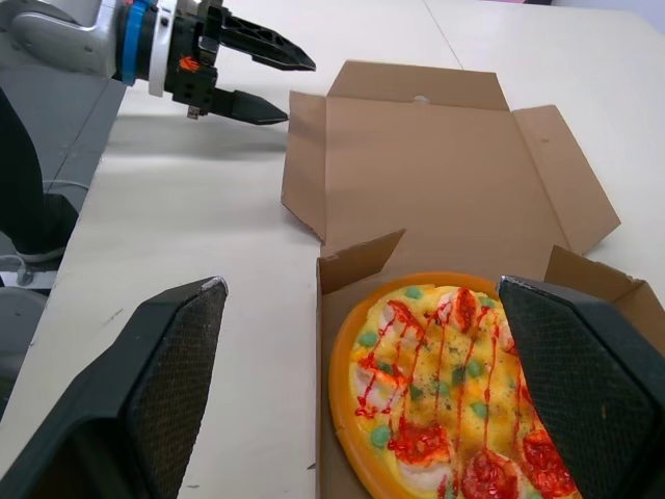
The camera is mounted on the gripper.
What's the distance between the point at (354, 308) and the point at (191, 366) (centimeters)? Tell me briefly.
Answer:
Approximately 20 cm.
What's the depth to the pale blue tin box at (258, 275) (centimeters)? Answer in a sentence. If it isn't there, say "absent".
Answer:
absent
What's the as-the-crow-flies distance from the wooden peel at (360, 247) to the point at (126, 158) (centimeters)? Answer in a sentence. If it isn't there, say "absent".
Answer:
absent
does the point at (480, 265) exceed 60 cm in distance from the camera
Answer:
nope
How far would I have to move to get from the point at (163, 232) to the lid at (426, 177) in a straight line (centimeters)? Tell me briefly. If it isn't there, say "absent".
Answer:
Looks like 23 cm.
